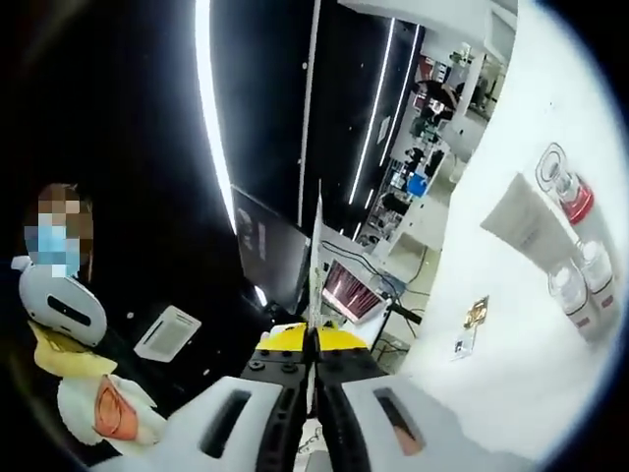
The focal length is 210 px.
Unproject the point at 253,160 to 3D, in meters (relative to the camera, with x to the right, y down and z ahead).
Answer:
(-0.757, -0.987, 2.496)

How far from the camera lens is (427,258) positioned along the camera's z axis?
3.40 metres

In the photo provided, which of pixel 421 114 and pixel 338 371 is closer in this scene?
pixel 338 371

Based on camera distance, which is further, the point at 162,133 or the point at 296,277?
the point at 162,133

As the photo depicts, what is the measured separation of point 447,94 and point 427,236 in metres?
2.28

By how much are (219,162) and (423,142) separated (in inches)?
192.71

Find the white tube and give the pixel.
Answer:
[530, 225]

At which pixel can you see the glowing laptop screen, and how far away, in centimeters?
(350,286), 74.3 centimeters

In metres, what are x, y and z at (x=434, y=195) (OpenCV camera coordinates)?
(1.612, -0.547, 2.343)

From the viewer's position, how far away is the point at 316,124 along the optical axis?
3075mm

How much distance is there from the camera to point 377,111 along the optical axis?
14.073 ft

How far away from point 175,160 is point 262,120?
45.52 inches

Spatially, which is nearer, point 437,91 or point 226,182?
point 226,182

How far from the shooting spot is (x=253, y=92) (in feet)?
6.07

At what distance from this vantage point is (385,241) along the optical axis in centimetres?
383.6

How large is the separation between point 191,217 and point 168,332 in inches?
66.63

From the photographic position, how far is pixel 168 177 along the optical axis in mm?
1668

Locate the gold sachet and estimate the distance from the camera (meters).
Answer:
(479, 312), 0.299 meters

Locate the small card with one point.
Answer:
[463,343]

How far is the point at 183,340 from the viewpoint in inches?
99.41

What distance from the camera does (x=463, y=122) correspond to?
147.9 centimetres
